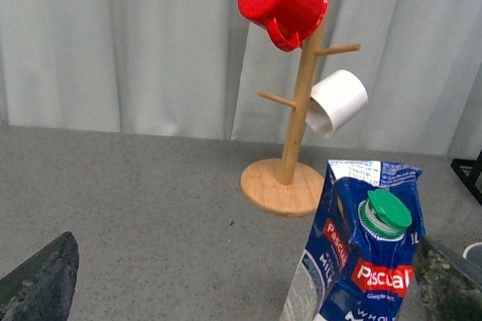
1. Which way to the red mug at (284,1) from the tool tip, left or right?
Right
2. Tool tip moves 26 cm along its heading. Still short of the red mug at (284,1) afterwards? Yes or no?
Yes
3. Work out whether, in its camera frame, the gripper shifts up or down to point straight at the red mug at (284,1).
Up
